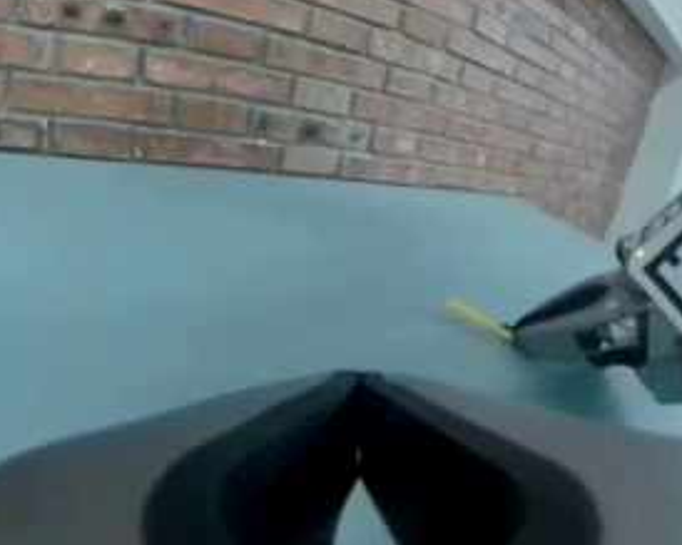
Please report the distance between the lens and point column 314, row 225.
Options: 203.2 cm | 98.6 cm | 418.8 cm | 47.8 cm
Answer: 47.8 cm
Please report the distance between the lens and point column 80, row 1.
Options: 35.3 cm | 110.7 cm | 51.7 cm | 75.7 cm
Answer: 35.3 cm
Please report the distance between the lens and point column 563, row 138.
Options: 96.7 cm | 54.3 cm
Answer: 96.7 cm
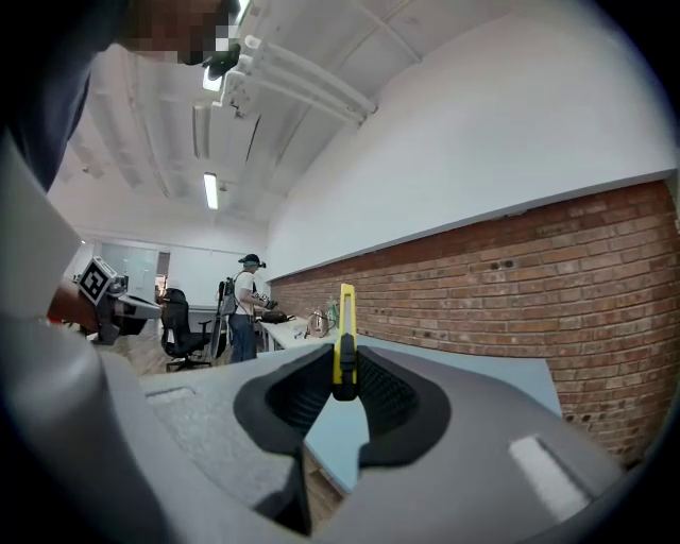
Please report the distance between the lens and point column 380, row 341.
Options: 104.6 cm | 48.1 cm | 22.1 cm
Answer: 104.6 cm
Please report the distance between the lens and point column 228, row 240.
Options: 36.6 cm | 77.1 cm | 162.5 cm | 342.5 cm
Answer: 342.5 cm
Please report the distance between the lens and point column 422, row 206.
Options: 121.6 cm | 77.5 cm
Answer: 77.5 cm
